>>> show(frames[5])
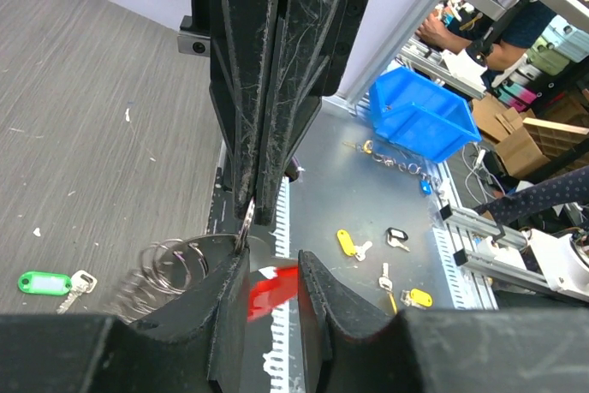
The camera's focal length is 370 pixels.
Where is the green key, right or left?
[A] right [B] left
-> B
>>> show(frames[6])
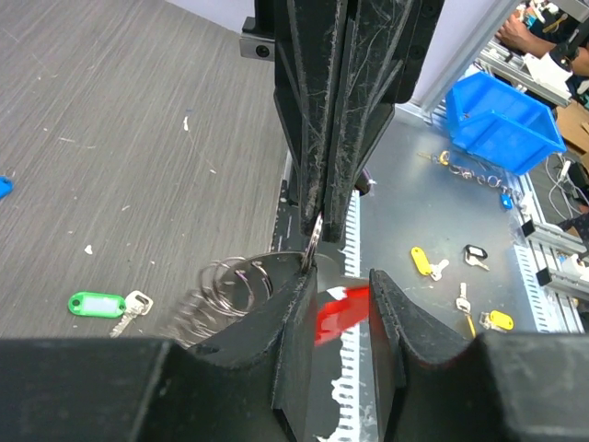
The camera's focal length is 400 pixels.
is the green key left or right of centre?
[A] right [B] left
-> B
